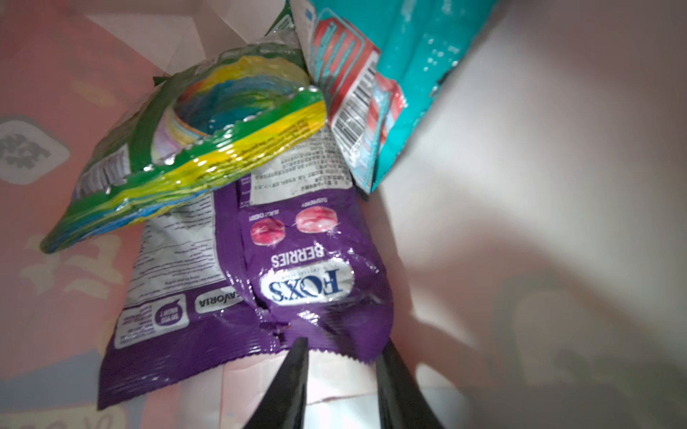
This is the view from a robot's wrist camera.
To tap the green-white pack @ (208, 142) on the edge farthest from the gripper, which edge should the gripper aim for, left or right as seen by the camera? left
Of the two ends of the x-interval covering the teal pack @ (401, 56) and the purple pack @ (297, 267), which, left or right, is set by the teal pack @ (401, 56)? right
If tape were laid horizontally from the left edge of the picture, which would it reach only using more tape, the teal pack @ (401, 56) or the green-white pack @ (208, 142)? the teal pack
